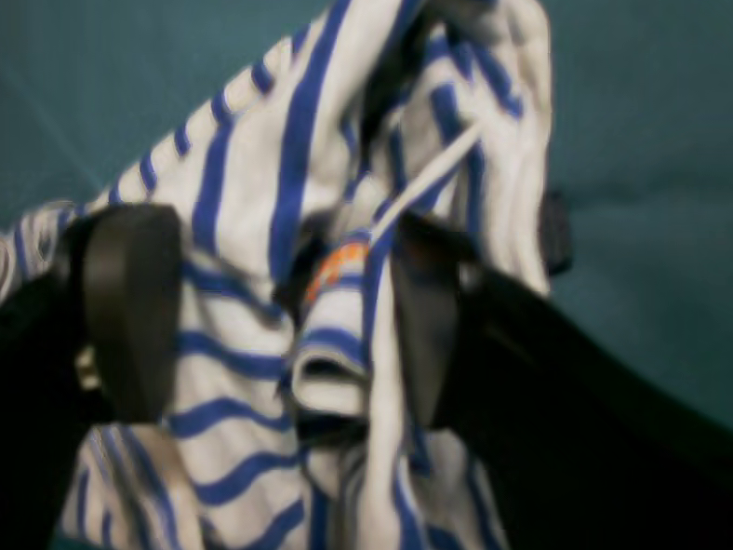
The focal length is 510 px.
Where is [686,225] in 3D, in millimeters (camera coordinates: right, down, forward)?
(74, -12, 134)

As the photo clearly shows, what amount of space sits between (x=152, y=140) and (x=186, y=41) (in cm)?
4.4

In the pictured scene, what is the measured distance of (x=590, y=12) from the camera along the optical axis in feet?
0.472

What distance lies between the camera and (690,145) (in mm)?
134

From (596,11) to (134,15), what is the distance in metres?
0.187

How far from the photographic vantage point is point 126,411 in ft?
0.266

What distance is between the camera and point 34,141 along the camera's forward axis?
246mm

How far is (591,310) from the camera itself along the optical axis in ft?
0.461

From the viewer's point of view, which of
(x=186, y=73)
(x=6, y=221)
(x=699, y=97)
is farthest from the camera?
(x=6, y=221)

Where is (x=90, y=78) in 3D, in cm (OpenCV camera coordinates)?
(-13.4, -9.6, 22.8)

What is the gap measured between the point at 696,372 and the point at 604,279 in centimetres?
2.8

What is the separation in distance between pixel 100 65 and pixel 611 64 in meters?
0.211

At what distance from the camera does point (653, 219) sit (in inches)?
5.36

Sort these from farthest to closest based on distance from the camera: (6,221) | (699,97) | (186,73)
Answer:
(6,221)
(186,73)
(699,97)

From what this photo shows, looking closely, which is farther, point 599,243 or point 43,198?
point 43,198

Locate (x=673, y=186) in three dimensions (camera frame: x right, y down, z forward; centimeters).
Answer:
(7.2, -2.1, 13.5)

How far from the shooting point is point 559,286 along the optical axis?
144 millimetres

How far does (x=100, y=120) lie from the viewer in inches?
8.79

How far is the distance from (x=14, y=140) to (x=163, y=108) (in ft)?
0.390

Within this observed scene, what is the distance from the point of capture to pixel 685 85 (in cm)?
13.5

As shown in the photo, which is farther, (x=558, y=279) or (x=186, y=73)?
(x=186, y=73)

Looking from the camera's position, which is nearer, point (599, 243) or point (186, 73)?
point (599, 243)

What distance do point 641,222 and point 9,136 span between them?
0.986ft
